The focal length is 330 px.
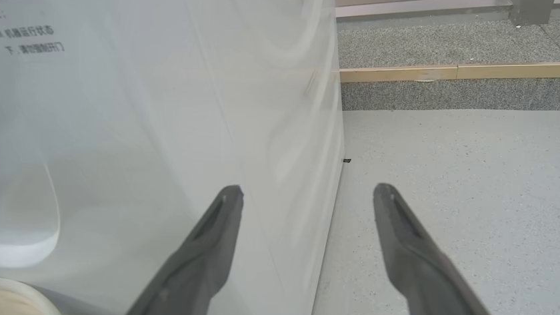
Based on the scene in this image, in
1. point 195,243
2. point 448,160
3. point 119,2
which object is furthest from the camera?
point 448,160

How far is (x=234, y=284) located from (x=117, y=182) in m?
0.100

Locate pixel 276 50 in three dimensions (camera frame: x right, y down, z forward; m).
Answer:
(-0.003, -0.088, 0.266)

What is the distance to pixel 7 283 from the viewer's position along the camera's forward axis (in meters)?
0.341

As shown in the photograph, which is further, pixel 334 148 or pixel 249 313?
pixel 334 148

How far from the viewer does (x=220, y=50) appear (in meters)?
0.186

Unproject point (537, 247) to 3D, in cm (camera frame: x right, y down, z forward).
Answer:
(39.5, 14.0, 46.9)

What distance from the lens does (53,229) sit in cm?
26.2

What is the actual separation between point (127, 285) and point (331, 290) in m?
0.314

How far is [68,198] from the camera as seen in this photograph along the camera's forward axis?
199 mm

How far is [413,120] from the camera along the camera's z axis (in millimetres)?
755

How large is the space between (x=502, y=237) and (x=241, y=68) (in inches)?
20.00

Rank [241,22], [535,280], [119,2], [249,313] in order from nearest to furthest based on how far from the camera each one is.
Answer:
[119,2] < [241,22] < [249,313] < [535,280]

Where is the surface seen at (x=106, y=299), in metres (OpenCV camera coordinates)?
(-0.149, 0.123, 0.297)

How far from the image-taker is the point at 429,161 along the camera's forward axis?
649 mm

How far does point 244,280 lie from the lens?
0.771 ft

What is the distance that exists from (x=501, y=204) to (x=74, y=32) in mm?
635

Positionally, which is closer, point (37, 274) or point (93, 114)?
point (93, 114)

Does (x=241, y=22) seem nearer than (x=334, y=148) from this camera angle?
Yes

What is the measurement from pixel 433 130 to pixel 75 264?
69.4 cm

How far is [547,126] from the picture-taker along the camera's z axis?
2.165 ft

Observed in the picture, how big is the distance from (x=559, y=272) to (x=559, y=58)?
1.606 ft

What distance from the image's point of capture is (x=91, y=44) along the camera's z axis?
12.3 cm
